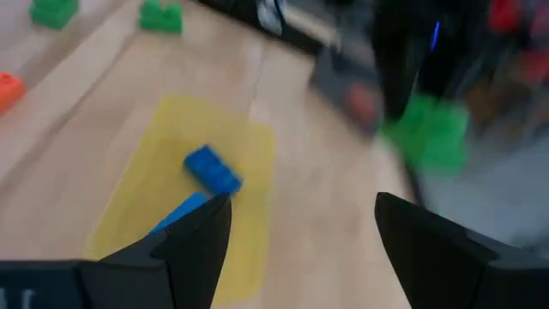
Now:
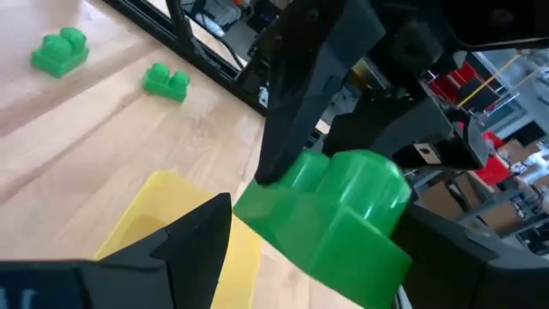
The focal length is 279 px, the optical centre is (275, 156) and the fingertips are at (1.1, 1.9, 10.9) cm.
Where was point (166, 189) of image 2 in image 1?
[183, 110]
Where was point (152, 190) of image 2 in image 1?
[168, 110]
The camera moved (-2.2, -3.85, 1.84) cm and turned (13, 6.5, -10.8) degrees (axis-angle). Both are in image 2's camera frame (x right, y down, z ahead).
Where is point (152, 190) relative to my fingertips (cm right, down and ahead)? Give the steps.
Match in image 1: (168, 110)
Lens distortion: small
Without the rotation = (168, 110) rotated by (-13, -6.5, 10.8) degrees = (138, 150)
Shift in y = 150 − 190 = -40 px
Pixels from centre = 150 − 156 = -6 px
Depth = (focal length × move down − pixels from centre × move ahead) ÷ shift = (279 × (-3.85) − (-6) × 1.84) ÷ (-40) = (-1074.15 − (-11.04)) ÷ (-40) = -1063.11 ÷ (-40) = 26.6 cm
Right of the camera = (x − centre x) × depth ÷ focal length = (152 − 275) × 26.6 ÷ 279 = -11.7 cm
Down from the camera = (y − centre y) × depth ÷ focal length = (190 − 156) × 26.6 ÷ 279 = 3.2 cm
Offset = (right, down, depth) − fingertips = (-11.7, 3.2, 26.6) − (1.1, 1.9, 10.9) = (-12.8, 1.3, 15.7) cm
Would the fingertips close on that exact spot? no
